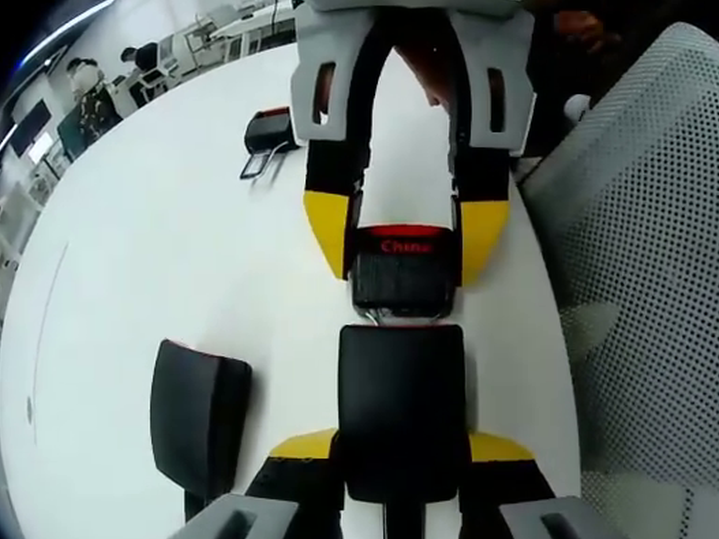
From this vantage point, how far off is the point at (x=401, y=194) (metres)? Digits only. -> 0.188
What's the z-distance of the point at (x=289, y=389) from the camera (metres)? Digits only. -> 0.137
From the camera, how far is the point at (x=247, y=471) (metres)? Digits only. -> 0.118
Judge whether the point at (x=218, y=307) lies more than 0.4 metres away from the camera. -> no
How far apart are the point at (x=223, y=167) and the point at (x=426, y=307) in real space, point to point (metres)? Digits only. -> 0.217
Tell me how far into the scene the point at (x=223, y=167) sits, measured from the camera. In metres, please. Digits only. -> 0.231
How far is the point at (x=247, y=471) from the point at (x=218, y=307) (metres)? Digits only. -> 0.098
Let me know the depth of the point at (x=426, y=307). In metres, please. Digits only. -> 0.130
